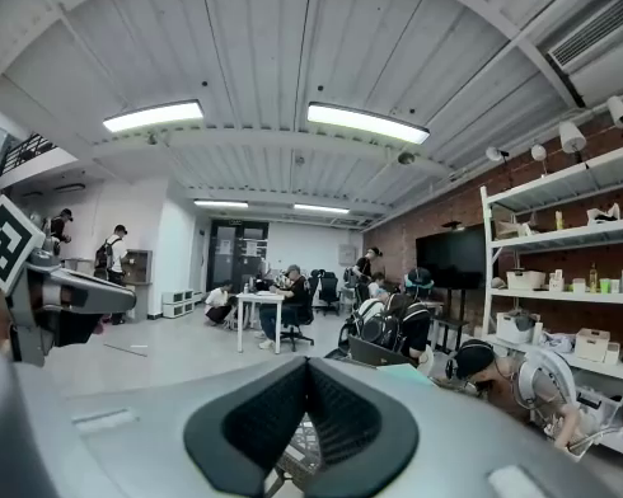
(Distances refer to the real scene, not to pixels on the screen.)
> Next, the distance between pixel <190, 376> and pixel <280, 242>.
~4.1 m.
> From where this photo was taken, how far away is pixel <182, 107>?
~1.4 m.
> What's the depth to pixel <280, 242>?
~5.3 m.
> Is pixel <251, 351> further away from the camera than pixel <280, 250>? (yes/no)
No.
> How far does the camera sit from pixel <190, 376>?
~1.4 m.
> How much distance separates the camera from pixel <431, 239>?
~2.4 m.
